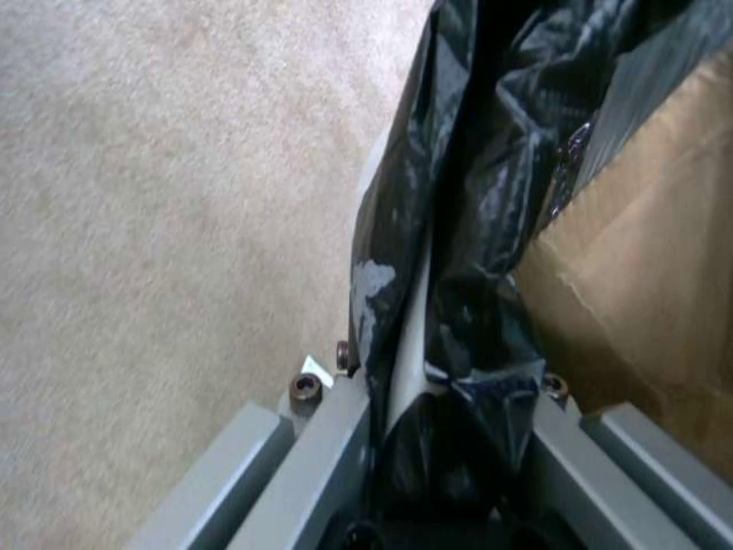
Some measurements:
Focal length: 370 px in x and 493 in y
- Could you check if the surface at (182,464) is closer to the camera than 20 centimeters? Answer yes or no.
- no
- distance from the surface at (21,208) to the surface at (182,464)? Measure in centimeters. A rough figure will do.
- 22 centimeters or so.
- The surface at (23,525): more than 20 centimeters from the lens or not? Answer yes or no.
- yes
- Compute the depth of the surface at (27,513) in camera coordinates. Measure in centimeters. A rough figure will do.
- I'd estimate 28 centimeters.
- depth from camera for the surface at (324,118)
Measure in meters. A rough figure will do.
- Close to 0.57 meters.
